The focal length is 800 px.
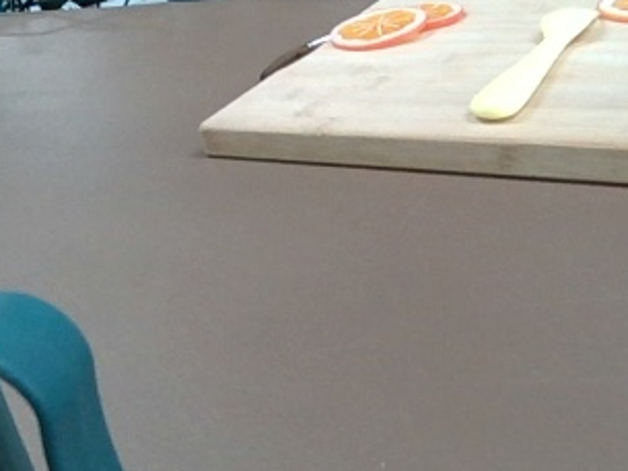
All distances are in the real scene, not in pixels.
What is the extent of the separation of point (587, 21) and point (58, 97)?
0.340 meters

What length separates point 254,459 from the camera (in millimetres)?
210

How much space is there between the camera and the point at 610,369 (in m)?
0.219

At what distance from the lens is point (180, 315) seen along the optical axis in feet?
0.906

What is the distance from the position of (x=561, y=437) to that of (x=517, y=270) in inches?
3.10

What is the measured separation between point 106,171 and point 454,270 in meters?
0.209

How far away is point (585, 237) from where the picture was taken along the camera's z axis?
27.9 centimetres

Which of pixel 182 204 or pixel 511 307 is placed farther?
pixel 182 204

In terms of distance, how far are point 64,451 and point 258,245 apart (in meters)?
0.186

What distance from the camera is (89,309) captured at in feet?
0.952

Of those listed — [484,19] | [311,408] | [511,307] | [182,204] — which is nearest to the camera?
[311,408]

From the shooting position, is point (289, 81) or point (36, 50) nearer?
point (289, 81)

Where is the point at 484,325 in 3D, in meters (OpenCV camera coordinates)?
(0.052, 0.028, 0.244)

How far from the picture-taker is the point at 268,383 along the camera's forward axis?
23.7 centimetres

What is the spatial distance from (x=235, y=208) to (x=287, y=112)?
70 mm

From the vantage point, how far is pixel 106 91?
532 mm

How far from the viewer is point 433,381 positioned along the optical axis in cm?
22.6

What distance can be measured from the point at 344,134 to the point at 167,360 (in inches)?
5.77

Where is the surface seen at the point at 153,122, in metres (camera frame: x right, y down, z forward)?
(-0.093, -0.065, 0.461)

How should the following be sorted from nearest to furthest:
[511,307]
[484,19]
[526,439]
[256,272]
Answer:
[526,439] → [511,307] → [256,272] → [484,19]

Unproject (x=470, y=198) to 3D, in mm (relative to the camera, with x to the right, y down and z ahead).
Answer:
(62, -15, 318)

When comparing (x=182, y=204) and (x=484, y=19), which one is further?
(x=484, y=19)

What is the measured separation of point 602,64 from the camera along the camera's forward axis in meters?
0.382
